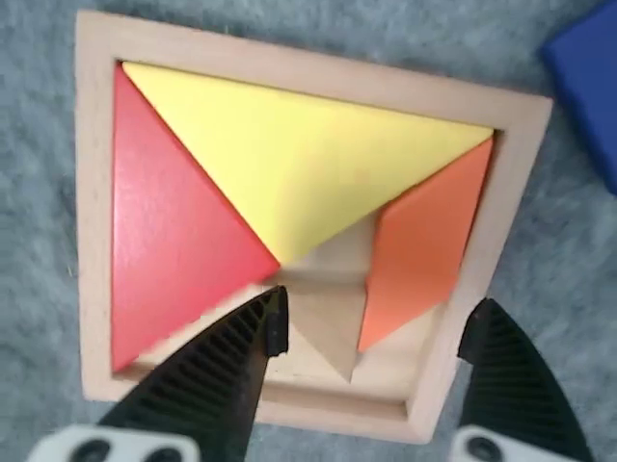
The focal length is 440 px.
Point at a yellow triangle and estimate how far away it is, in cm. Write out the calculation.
Location: (298, 158)
Endpoints: (277, 260), (308, 95)
Size in pixels = √((308 - 277)² + (260 - 95)²) = 168 px
Real size ≈ 4.9 cm
Distance = focal length × real size / size in pixels = 440 × 4.9 / 168 = 12.8 cm
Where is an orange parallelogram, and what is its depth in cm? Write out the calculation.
Location: (419, 242)
Endpoints: (375, 230), (463, 255)
Size in pixels = √((463 - 375)² + (255 - 230)²) = 91 px
Real size ≈ 2.8 cm
Distance = focal length × real size / size in pixels = 440 × 2.8 / 91 = 13.5 cm
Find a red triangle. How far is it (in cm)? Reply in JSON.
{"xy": [169, 225], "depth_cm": 13.1}
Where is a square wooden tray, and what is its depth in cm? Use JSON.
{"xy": [94, 192], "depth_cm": 12.7}
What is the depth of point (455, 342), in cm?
14.5
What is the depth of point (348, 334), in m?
0.145
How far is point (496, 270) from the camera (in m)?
0.142
